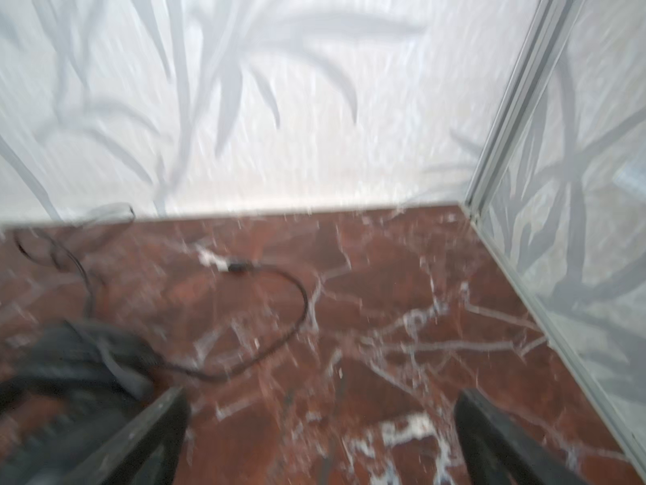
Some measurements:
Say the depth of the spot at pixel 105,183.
approx. 484 millimeters
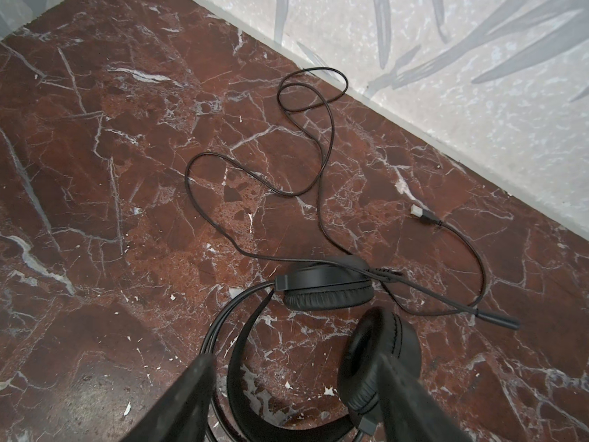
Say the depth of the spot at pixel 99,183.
approx. 346 millimeters
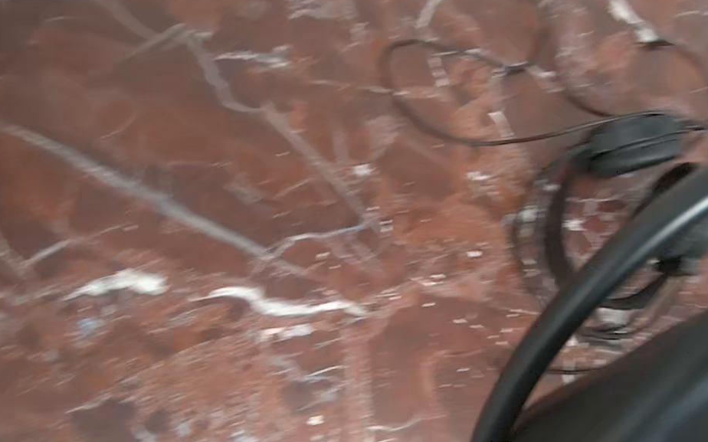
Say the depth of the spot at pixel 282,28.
approx. 475 millimeters
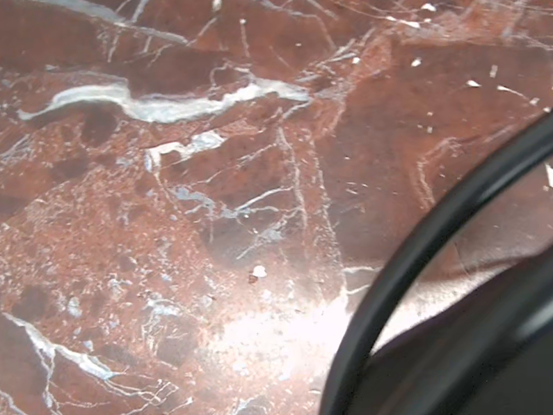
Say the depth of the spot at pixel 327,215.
approx. 237 millimeters
